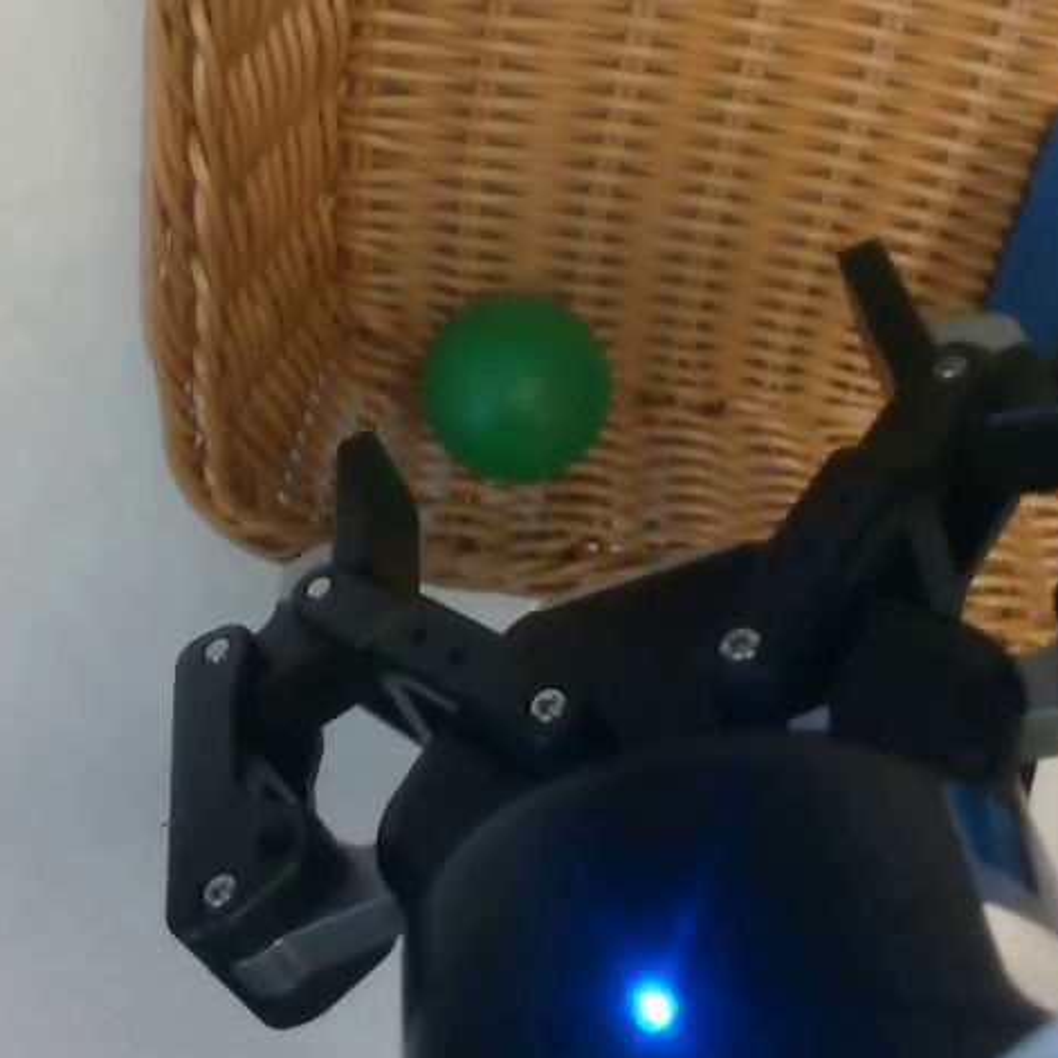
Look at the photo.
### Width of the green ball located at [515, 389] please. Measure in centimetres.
Approx. 4.5 centimetres.

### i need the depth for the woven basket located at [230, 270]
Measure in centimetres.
Approx. 27.7 centimetres.

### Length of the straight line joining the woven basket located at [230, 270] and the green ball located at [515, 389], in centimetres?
Approx. 6.9 centimetres.

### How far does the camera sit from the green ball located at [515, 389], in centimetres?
Approx. 30.7 centimetres.

